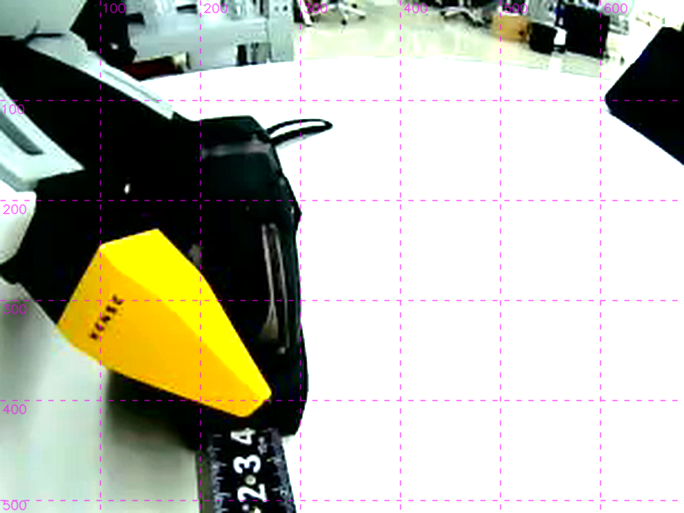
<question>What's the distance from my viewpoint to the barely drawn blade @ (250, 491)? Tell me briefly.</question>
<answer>Somewhere near 10.9 centimetres.</answer>
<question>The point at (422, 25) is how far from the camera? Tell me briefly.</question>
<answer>The camera is 403.8 centimetres from the point at (422, 25).</answer>
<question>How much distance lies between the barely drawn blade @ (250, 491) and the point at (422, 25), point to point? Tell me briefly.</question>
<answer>About 458.5 centimetres apart.</answer>
